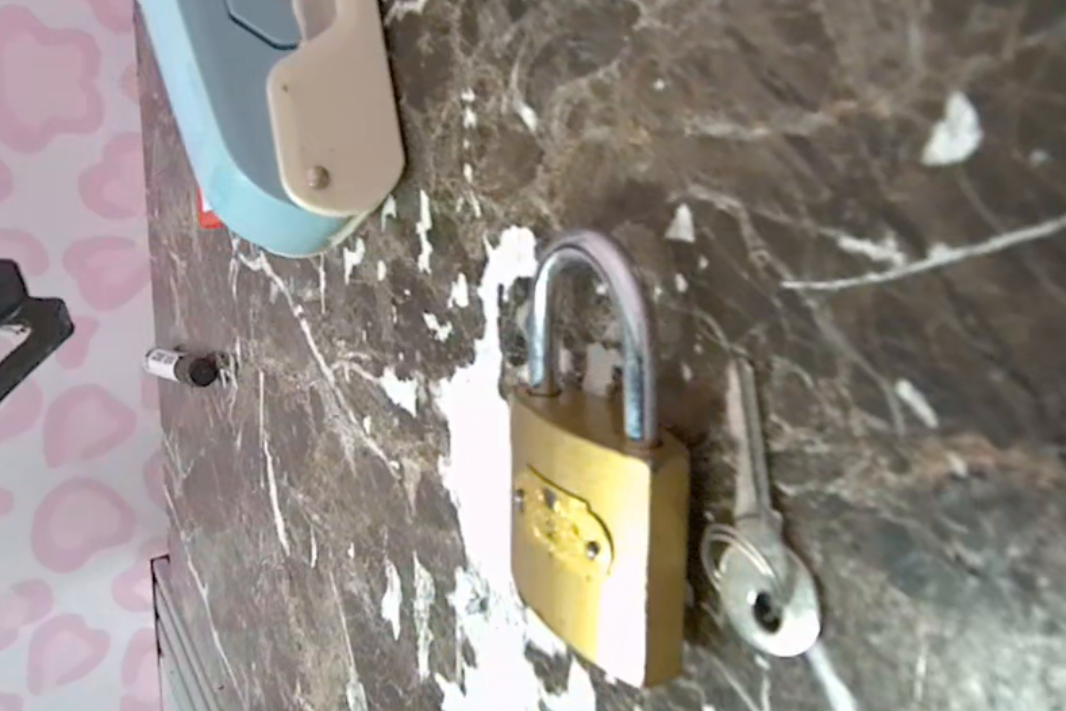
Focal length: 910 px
(1) After turning this image a quarter turn clockwise, is the small key at pixel column 764, row 580 above or below the brass padlock?
Solution: Below.
(2) If I poke the small key at pixel column 764, row 580 on its right side, will it slide toward the centre of the photo?
Solution: Yes.
(3) With y pointing up, when moving the mouse from the small key at pixel column 764, row 580 to the brass padlock, is the vertical offset negative or positive?
Solution: Positive.
